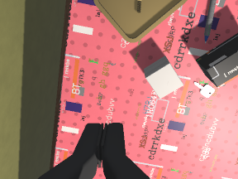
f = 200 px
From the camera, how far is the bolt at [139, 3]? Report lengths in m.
About 0.33 metres.
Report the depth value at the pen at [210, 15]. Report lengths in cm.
Maybe 34 centimetres.
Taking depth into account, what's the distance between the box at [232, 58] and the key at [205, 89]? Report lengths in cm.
Approximately 10 centimetres.
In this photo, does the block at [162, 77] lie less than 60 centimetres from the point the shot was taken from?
yes
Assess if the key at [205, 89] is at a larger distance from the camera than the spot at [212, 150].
no
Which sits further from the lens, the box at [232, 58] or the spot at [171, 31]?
I'd go with the spot at [171, 31].
